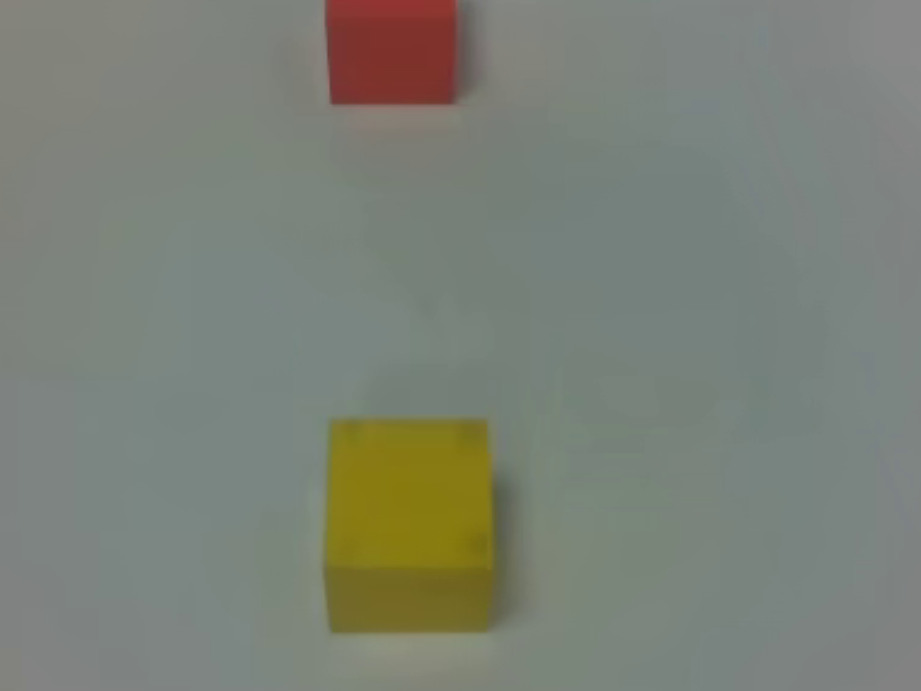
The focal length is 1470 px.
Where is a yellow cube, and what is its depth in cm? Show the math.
Position in the image: (405, 522)
Edges: (410, 418), (410, 631)
Apparent span = 631 − 418 = 213 px
Real span ≈ 5.3 cm
Depth = focal length × real span ÷ apparent span = 1470 × 5.3 ÷ 213 = 36.6 cm
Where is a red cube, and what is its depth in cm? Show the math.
Position in the image: (391, 10)
Edges: (325, 13), (456, 13)
Apparent span = 456 − 325 = 131 px
Real span ≈ 3.9 cm
Depth = focal length × real span ÷ apparent span = 1470 × 3.9 ÷ 131 = 43.8 cm
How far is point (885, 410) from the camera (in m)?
0.411
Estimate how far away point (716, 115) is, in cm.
47.6
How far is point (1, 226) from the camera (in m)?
0.443
